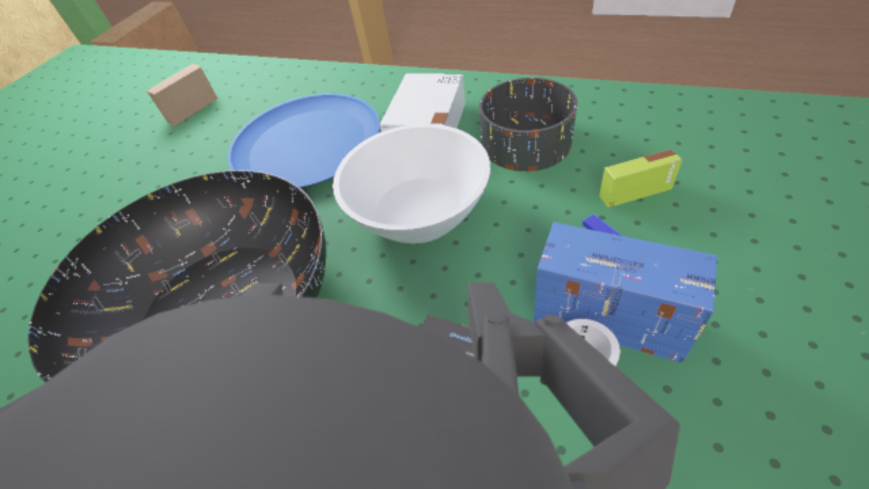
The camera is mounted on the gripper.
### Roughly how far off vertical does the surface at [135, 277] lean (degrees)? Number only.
49

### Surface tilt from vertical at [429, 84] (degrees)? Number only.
90

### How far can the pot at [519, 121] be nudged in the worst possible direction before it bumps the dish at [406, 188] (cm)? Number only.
3

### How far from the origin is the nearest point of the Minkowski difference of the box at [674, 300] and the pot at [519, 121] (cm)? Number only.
14

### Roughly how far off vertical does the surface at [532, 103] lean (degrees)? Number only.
1

